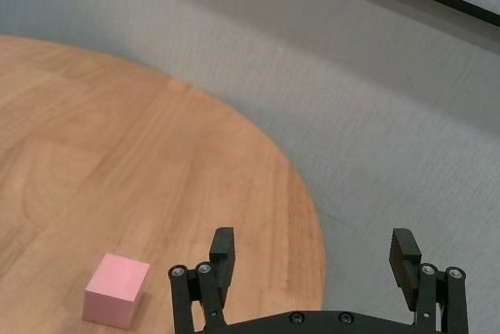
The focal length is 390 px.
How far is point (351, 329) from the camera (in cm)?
10.6
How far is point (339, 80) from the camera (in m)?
0.532
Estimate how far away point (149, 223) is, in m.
0.331
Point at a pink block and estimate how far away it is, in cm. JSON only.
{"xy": [114, 288], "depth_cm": 23.7}
